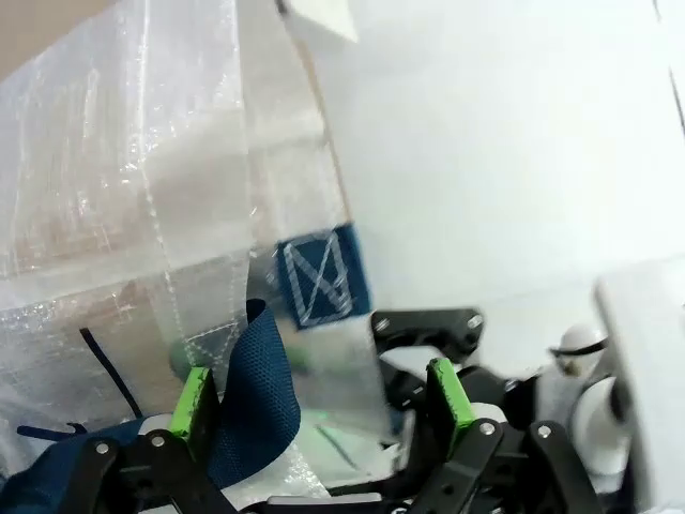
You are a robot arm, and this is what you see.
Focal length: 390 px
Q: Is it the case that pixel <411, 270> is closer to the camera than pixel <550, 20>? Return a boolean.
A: false
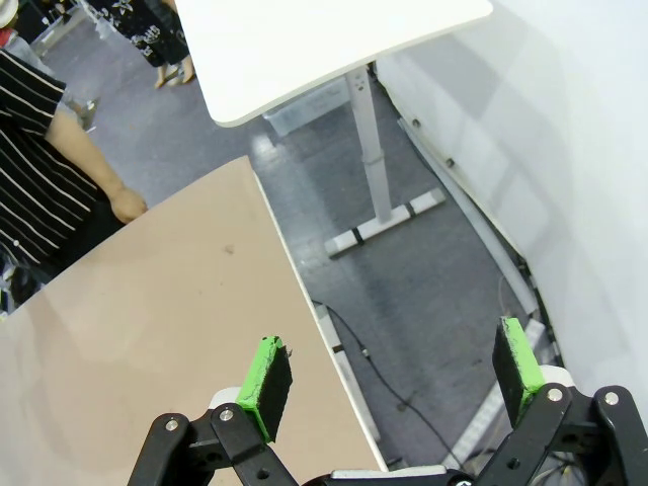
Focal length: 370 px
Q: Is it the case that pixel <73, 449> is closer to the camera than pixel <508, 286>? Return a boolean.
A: true
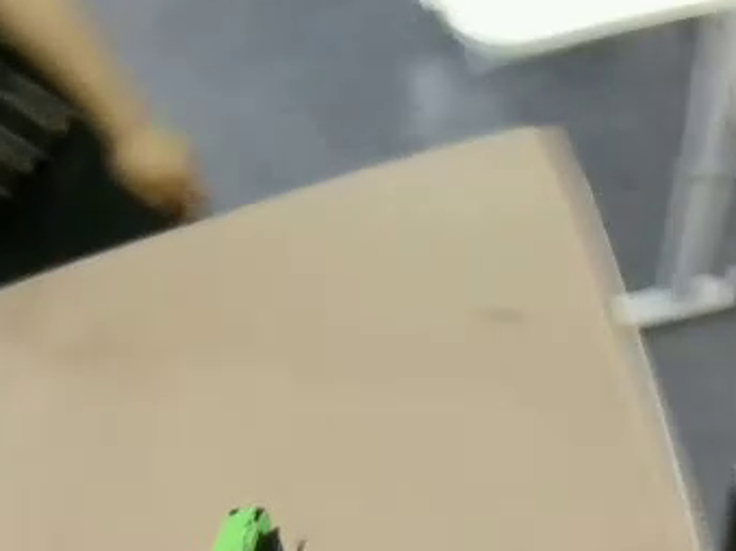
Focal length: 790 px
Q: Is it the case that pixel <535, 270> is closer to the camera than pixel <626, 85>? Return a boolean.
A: true
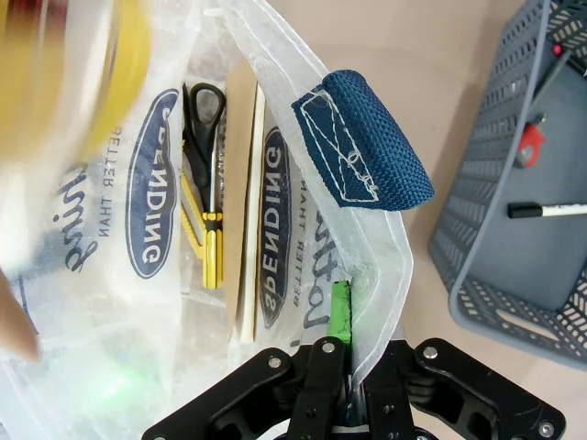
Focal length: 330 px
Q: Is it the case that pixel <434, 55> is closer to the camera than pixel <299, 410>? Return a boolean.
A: false
